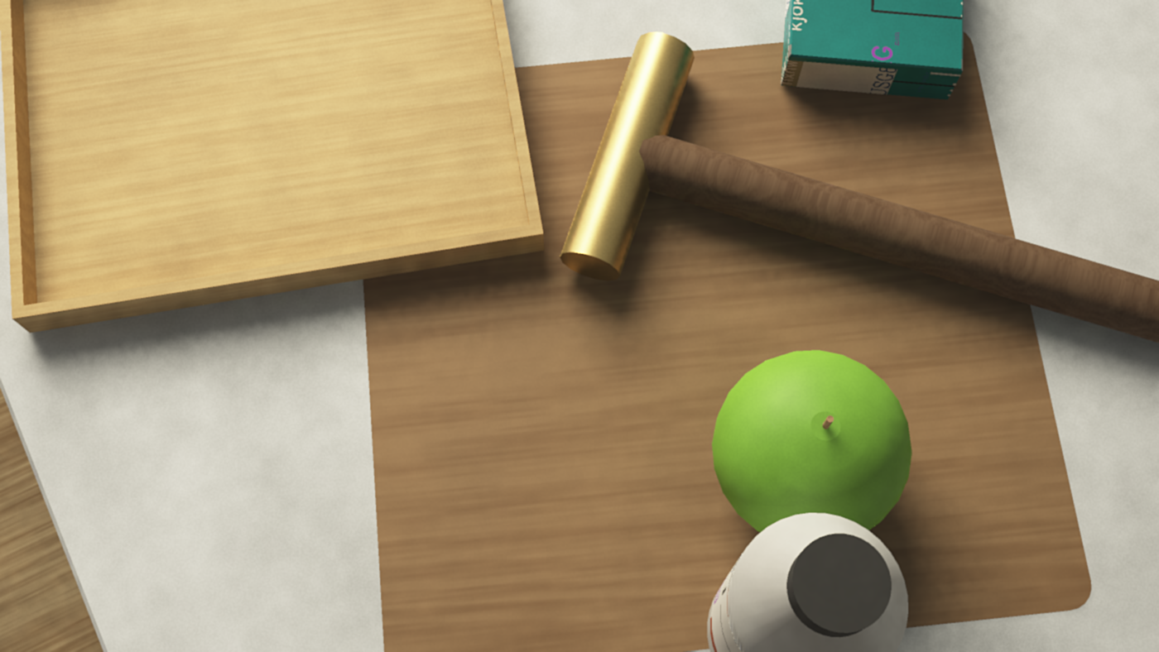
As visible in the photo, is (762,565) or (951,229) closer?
(762,565)

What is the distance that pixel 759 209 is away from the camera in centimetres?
58.6

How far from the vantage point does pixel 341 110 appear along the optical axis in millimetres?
621

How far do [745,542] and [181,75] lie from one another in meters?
0.328

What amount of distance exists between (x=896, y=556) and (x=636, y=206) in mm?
181

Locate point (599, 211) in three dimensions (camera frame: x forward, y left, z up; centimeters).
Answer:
(57.9, -0.9, 4.8)

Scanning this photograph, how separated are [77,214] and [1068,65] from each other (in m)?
0.451

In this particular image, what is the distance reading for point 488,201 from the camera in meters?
0.606

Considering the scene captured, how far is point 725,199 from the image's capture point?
587mm

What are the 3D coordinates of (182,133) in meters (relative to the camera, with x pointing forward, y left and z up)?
(0.618, 0.178, 0.087)

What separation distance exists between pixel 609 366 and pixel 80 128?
0.861 ft

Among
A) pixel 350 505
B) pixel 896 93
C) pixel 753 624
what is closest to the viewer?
pixel 753 624

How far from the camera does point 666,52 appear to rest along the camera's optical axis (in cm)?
60.3

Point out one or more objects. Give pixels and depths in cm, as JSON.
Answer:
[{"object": "bottle", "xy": [810, 592], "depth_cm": 41.5}]

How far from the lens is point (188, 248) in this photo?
0.600m

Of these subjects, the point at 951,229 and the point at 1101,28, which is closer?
the point at 951,229

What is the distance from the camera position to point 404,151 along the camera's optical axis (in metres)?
0.614

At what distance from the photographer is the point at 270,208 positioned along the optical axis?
60.6 cm
